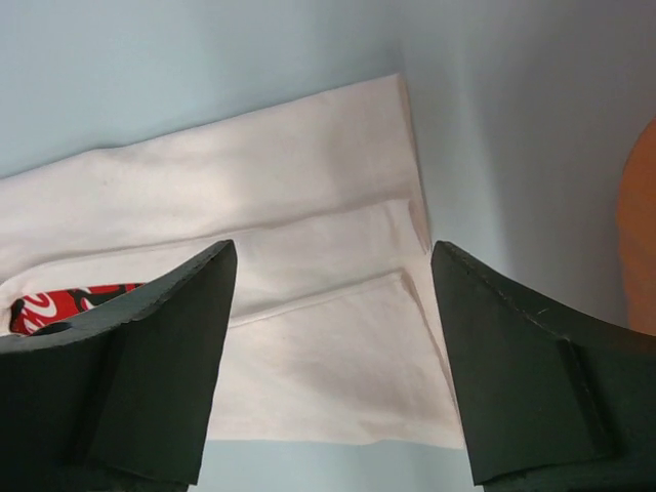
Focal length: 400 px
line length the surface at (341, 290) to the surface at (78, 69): 24.9 cm
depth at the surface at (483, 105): 21.7 cm
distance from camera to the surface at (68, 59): 29.0 cm
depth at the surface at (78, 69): 28.9 cm
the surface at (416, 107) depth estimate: 22.6 cm
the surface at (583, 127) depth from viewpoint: 20.5 cm
